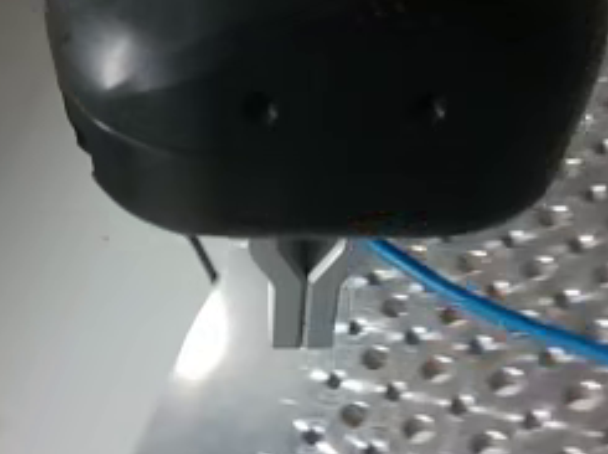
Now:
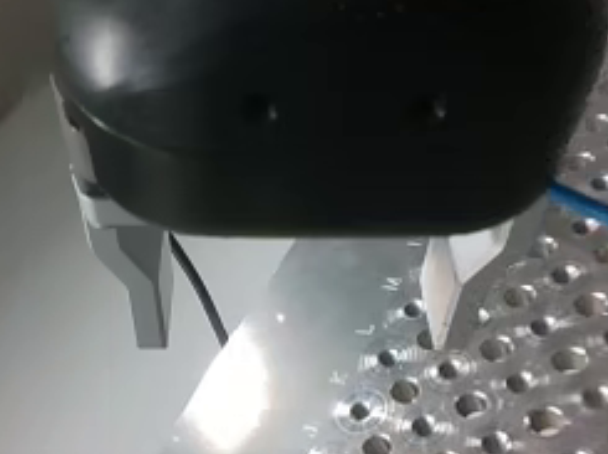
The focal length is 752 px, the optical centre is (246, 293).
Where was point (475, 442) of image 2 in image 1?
[440, 403]
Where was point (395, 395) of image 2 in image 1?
[366, 363]
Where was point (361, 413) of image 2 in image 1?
[335, 382]
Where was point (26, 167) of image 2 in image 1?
out of view
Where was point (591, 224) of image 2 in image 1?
hidden
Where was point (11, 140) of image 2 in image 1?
out of view
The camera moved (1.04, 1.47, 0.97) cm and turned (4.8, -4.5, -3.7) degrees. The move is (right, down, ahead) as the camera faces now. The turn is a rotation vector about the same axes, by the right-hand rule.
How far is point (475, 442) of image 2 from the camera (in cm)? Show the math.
Match in image 1: (440, 403)
Lens distortion: small
With the camera's turn undone = (440, 403) rotated by (-4.8, 4.5, 3.7) degrees = (498, 487)
Parallax in y = 487 − 442 = 45 px
Pixels from centre = 487 − 293 = 194 px
Depth = (focal length × move down − pixels from centre × move ahead) / parallax = (752 × 1.47 − 194 × 0.97) / 45 = (1105.44 − 188.18) / 45 = 917.26 / 45 = 20.4 cm
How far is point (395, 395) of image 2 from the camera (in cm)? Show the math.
Match in image 1: (366, 363)
Lens distortion: small
With the camera's turn undone = (366, 363) rotated by (-4.8, 4.5, 3.7) degrees = (422, 439)
Parallax in y = 439 − 395 = 44 px
Pixels from centre = 439 − 293 = 146 px
Depth = (focal length × move down − pixels from centre × move ahead) / parallax = (752 × 1.47 − 146 × 0.97) / 44 = (1105.44 − 141.62) / 44 = 963.82 / 44 = 21.9 cm
